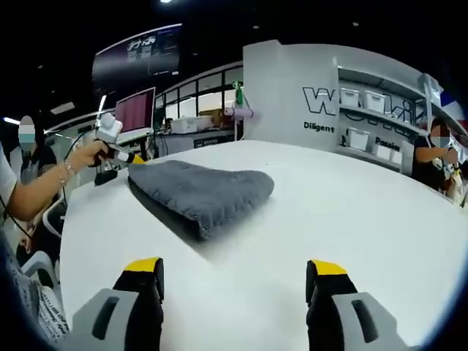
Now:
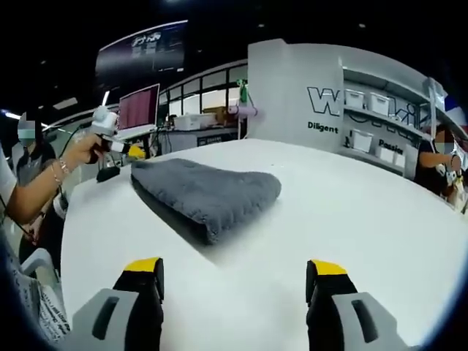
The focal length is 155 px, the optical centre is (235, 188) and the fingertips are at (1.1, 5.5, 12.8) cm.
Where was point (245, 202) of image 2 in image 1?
[236, 198]
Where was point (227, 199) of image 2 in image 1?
[220, 197]
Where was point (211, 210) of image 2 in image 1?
[204, 208]
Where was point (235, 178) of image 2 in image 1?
[227, 177]
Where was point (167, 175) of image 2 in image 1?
[162, 176]
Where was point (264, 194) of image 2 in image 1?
[255, 190]
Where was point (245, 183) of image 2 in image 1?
[237, 181]
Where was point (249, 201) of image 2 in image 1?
[241, 197]
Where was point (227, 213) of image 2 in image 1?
[218, 210]
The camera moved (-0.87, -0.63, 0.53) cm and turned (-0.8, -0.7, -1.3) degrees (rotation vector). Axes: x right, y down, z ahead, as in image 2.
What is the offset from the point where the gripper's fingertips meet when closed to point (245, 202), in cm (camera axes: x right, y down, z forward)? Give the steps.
Match in image 1: (236, 198)
Lens distortion: small
With the camera's turn undone = (236, 198) rotated by (0.8, 0.7, 1.3) degrees = (238, 196)
Disparity in x = 238 - 245 = -7 px, too small to triangulate
Depth by eye ≈ 20.5 cm
Right of the camera = (x - centre x) × depth / focal length = (245 - 235) × 20.5 / 155 = 1.3 cm
Down from the camera = (y - centre y) × depth / focal length = (202 - 188) × 20.5 / 155 = 1.9 cm
From the fingertips = (right, down, depth) - fingertips = (1.3, 1.9, 20.5) - (1.1, 5.5, 12.8) = (0.2, -3.6, 7.7) cm
Is that point where the fingertips would close? no
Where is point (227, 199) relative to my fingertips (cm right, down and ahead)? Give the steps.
Match in image 1: (220, 197)
Lens distortion: small
With the camera's turn undone = (220, 197) rotated by (0.8, 0.7, 1.3) degrees = (222, 195)
Disparity in x = 222 - 227 = -5 px, too small to triangulate
Depth by eye ≈ 20.6 cm
Right of the camera = (x - centre x) × depth / focal length = (227 - 235) × 20.6 / 155 = -1.1 cm
Down from the camera = (y - centre y) × depth / focal length = (199 - 188) × 20.6 / 155 = 1.5 cm
From the fingertips = (right, down, depth) - fingertips = (-1.1, 1.5, 20.6) - (1.1, 5.5, 12.8) = (-2.2, -4.0, 7.8) cm
Is that point where the fingertips would close? no
